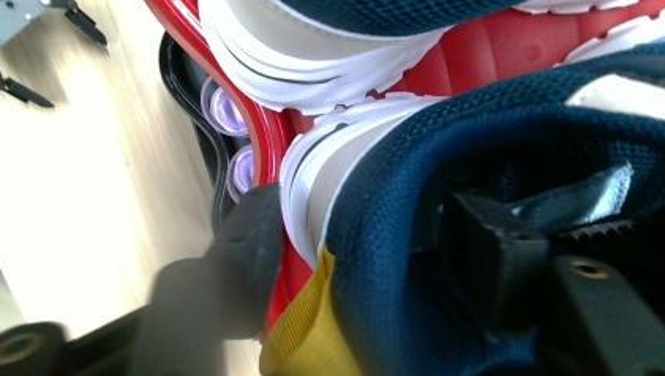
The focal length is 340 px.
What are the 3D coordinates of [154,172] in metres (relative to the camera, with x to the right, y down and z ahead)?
(-0.219, -0.018, 0.419)

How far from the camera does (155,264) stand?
425 mm

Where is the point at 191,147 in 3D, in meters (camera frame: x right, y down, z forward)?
(-0.177, -0.051, 0.432)

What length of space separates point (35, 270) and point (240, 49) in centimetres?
42.3

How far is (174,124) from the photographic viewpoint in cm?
42.4

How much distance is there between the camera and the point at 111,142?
40.0 centimetres

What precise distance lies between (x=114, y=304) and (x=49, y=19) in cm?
33.1

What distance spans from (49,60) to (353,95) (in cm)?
41.4

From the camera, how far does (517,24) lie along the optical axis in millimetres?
142

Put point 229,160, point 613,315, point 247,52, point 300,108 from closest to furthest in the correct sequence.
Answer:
point 613,315
point 247,52
point 300,108
point 229,160

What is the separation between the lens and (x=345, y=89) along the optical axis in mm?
131

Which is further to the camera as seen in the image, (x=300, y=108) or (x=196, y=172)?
(x=196, y=172)

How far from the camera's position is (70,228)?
0.390m

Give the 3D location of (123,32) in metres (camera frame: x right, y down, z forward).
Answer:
(-0.245, -0.183, 0.399)

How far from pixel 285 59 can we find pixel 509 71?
0.096 metres

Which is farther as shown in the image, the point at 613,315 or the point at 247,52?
the point at 247,52

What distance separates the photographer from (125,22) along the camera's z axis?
1.308 feet

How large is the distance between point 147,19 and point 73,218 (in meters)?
0.249

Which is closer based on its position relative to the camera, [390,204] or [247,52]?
[390,204]

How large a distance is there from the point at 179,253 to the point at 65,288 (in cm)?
12.5

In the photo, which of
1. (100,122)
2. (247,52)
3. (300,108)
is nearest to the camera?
(247,52)

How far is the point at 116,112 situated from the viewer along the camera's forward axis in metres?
0.400

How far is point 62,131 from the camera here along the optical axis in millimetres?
383
